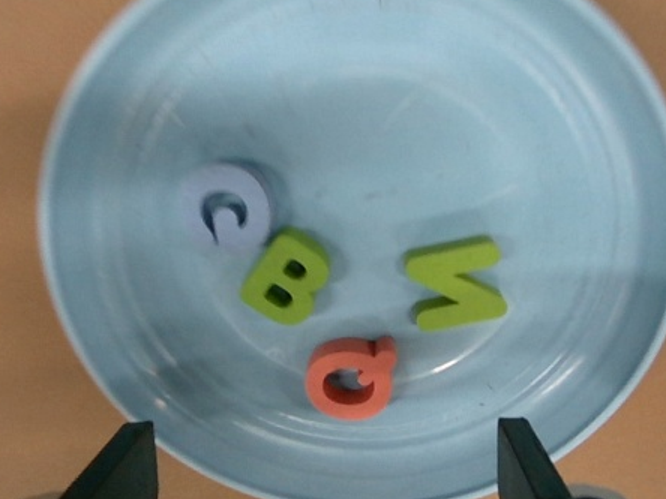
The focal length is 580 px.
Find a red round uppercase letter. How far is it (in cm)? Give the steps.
Location: (350, 352)
Edges: (305, 380), (390, 377)
Size in the image = √((390 − 305)² + (380 − 377)²) = 85 px
True size ≈ 3.1 cm
Depth = focal length × true size ÷ size in the image = 580 × 3.1 ÷ 85 = 21.2 cm
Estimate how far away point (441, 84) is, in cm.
17.9
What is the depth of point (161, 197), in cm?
19.3
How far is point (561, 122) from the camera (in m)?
0.18
